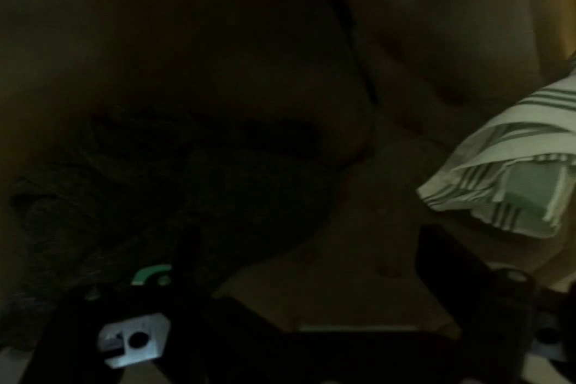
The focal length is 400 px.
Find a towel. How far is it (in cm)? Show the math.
Position in the image: (511, 172)
Edge pixels: (496, 116), (567, 207)
Span in the image = √((567 - 496)² + (207 - 116)²) = 115 px
True span ≈ 16.0 cm
Distance from the camera = focal length × true span / span in the image = 400 × 16.0 / 115 = 55.7 cm
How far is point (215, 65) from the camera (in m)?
0.69
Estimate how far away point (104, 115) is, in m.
0.61
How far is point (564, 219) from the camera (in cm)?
60.6
